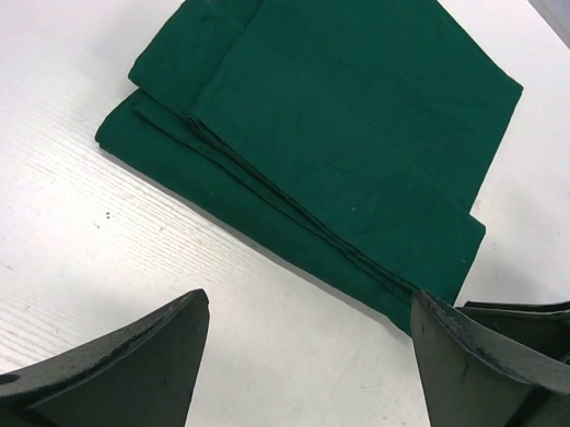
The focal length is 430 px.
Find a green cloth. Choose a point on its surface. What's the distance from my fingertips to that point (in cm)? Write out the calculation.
Where the fingertips would meet: at (310, 298), depth ≈ 14.9 cm
Green cloth: at (328, 115), depth ≈ 37.3 cm
Forward = object depth − fingertip depth = 37.3 − 14.9 = 22.4 cm
Right of the fingertips ≈ 0.8 cm
Down from the fingertips ≈ -13.3 cm
Straight-line distance = √(forward² + right² + down²) = √(22.4² + 0.8² + (-13.3)²) = 26.1 cm
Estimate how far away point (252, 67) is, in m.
0.338
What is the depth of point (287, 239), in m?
0.348
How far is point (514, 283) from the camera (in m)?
0.488
